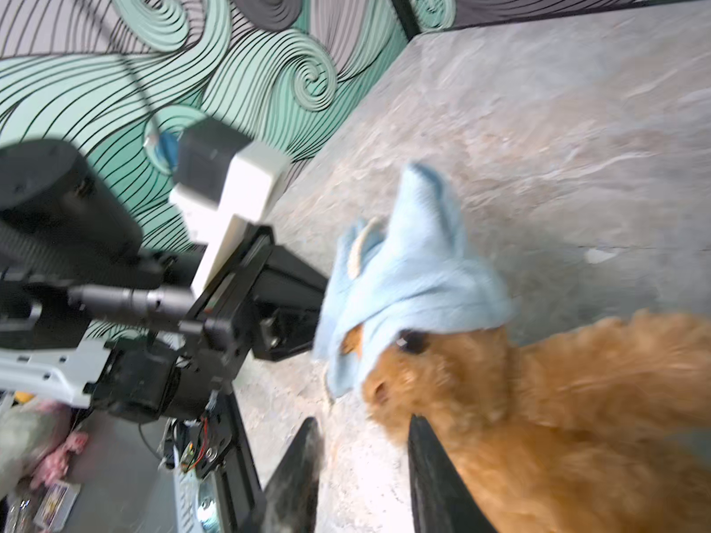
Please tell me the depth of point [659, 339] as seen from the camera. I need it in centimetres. ~12 centimetres
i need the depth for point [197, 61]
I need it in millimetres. ~546 millimetres
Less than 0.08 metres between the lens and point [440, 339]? no
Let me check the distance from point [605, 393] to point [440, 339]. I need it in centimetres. ~7 centimetres
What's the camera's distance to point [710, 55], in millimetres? ~285 millimetres
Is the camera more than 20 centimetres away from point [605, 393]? no
